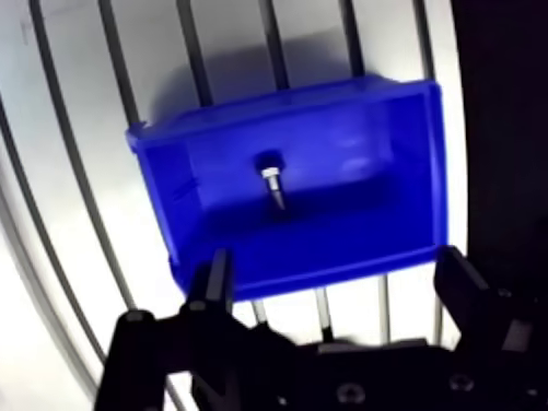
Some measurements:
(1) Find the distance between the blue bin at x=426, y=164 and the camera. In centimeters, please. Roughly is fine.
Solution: 22 centimetres
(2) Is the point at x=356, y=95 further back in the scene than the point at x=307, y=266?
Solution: Nope
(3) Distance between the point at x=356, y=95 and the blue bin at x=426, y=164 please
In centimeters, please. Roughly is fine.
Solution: 6 centimetres
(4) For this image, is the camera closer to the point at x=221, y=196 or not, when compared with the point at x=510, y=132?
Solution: Yep
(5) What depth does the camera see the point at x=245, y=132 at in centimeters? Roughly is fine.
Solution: 27 centimetres
